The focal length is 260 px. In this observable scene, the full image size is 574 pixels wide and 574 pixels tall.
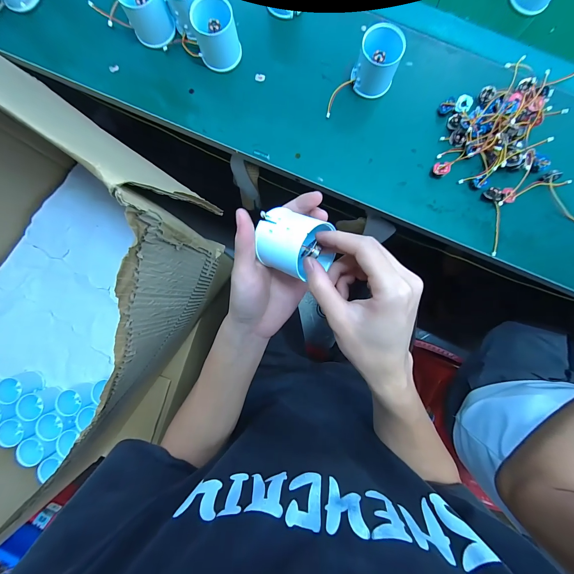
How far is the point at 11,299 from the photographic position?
55.5cm

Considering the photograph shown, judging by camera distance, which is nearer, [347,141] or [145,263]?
[145,263]

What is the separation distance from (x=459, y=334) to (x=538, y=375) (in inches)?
20.05

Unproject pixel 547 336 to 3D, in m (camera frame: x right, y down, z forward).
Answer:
(0.532, 0.100, 0.539)

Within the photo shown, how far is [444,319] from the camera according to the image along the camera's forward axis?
1.000 metres

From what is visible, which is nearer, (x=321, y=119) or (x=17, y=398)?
(x=321, y=119)

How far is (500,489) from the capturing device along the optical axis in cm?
35.7

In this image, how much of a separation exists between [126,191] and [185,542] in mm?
263

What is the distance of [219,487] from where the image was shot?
0.797 feet

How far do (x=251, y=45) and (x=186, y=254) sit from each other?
0.305 m

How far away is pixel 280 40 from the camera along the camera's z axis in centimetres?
36.8

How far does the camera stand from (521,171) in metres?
0.344

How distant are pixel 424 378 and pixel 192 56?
0.849 metres

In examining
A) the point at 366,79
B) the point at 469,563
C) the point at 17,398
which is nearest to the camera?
the point at 469,563

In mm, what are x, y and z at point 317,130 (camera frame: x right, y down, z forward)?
(42, -217, 366)

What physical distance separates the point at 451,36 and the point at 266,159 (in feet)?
1.041

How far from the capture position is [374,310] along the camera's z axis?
0.190 metres

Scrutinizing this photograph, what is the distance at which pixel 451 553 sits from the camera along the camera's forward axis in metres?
0.212

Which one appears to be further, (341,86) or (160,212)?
(341,86)

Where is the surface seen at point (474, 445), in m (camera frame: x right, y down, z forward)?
(0.342, 0.289, 0.483)

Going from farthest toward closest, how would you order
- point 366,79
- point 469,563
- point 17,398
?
point 17,398
point 366,79
point 469,563

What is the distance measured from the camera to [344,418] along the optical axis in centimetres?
35.9

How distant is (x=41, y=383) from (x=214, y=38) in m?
0.703
